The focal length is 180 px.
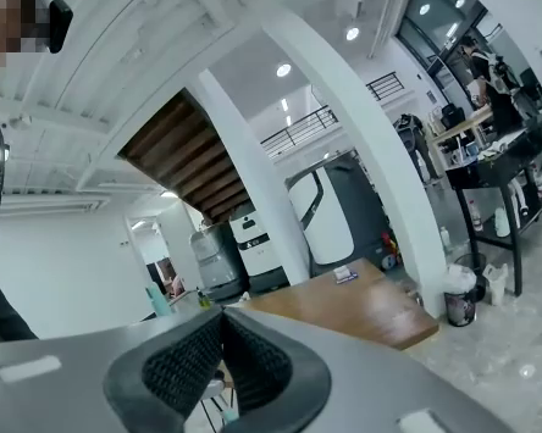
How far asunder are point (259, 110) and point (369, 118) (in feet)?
20.738

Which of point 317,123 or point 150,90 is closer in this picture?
point 150,90

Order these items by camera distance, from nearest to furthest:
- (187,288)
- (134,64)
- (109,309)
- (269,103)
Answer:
1. (134,64)
2. (109,309)
3. (187,288)
4. (269,103)

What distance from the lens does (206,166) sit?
2.616 m

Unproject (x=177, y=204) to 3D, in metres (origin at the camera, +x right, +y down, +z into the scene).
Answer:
(-1.954, -0.264, 3.528)

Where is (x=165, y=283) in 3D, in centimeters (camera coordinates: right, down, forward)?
(-306.7, 205.9, 468.5)

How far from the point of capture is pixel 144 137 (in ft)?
5.911

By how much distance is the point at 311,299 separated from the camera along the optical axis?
761mm

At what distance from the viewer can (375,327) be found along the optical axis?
1.475 feet

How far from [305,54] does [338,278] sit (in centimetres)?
138.3

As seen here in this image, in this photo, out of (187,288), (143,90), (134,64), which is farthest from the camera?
(187,288)

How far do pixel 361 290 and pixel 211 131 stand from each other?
227.5 centimetres

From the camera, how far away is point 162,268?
4771 mm

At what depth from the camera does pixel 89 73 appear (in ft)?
2.722

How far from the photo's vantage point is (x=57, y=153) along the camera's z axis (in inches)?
46.58

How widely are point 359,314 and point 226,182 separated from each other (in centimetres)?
267.7

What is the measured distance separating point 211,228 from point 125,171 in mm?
1587

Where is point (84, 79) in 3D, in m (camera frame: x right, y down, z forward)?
(-1.522, -1.236, 0.839)

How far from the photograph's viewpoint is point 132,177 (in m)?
2.558

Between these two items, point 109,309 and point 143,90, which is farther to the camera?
point 109,309

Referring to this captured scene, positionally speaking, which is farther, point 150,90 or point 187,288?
point 187,288

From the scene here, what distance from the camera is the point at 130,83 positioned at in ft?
3.945

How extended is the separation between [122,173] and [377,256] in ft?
11.497
